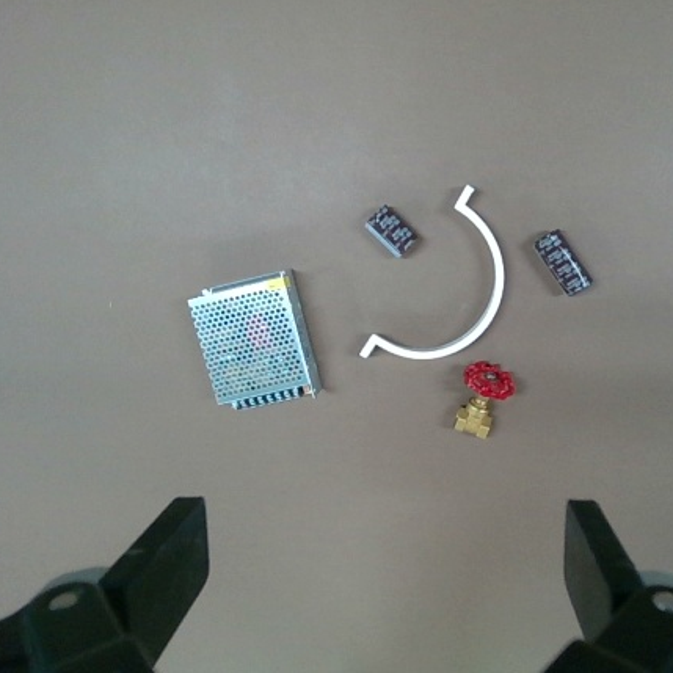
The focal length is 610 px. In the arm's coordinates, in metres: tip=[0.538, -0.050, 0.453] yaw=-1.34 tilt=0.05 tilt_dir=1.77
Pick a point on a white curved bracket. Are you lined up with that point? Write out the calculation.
White curved bracket: pixel (452, 347)
Spot straight below the gripper: (435, 324)
Gap right in the image ≈ 0.018 m
Gap up in the image ≈ -0.021 m
Image right, in the arm's axes = (cos(yaw), sin(yaw)) = (cos(-1.34), sin(-1.34)) = (0.229, -0.973)
Image up, in the arm's axes = (-sin(yaw), cos(yaw)) = (0.973, 0.229)
Move = gap right × image right + gap up × image up = 0.018 × (0.229, -0.973) + (-0.021) × (0.973, 0.229) = (-0.016, -0.022) m
Target = tip + move = (0.538, -0.050) + (-0.016, -0.022) = (0.522, -0.072) m
Length of the move = √((-0.016)² + (-0.022)²) = 0.027 m
Lined up (within 0.02 m)? 0.027 ≥ 0.02, so no
